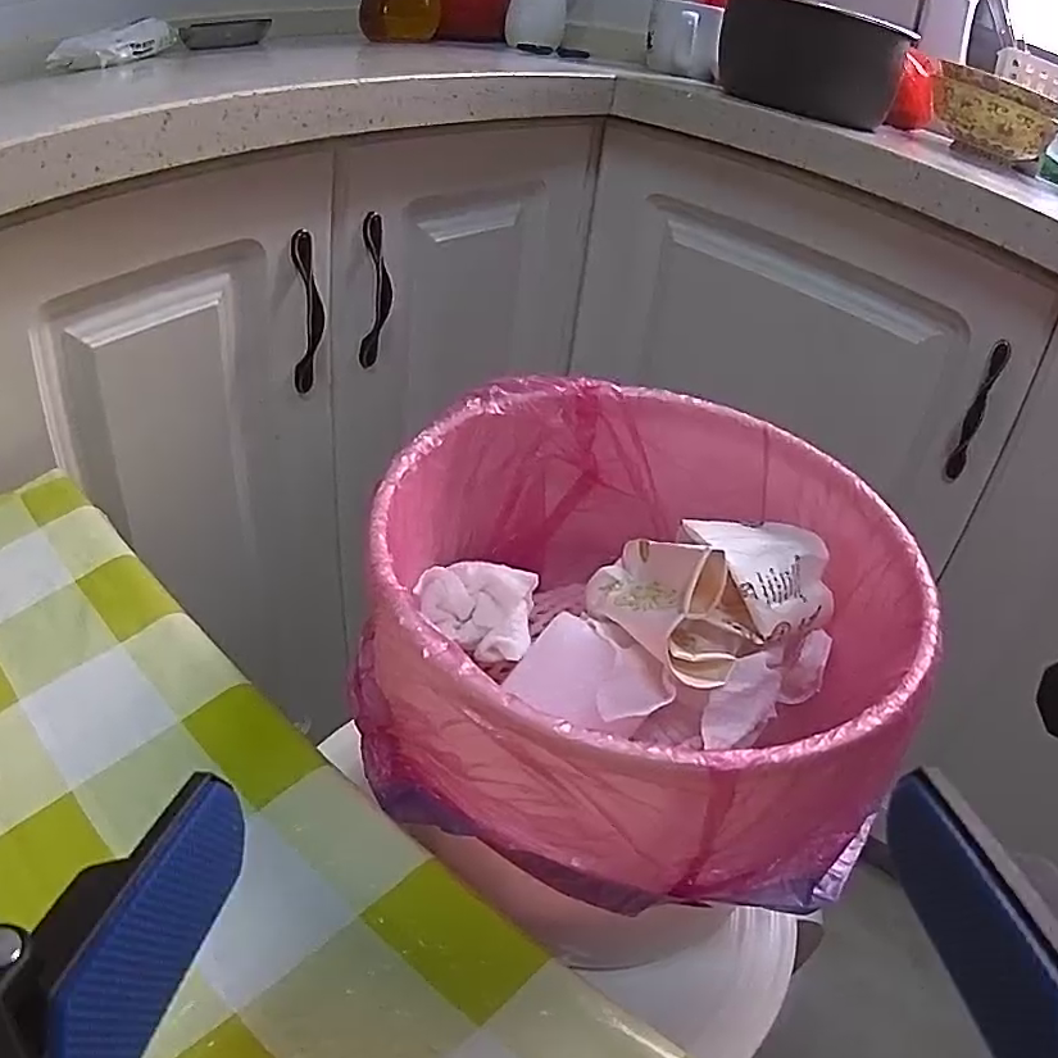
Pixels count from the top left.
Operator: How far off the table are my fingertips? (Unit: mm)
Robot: 149 mm
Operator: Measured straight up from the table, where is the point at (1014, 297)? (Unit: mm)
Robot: 141 mm
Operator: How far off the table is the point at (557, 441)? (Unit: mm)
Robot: 51 mm
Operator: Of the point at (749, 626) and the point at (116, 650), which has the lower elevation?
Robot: The point at (116, 650)
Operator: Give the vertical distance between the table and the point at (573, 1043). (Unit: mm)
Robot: 0 mm
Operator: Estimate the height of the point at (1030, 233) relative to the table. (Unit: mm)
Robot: 197 mm
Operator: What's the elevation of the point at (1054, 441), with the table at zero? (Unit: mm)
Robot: 48 mm
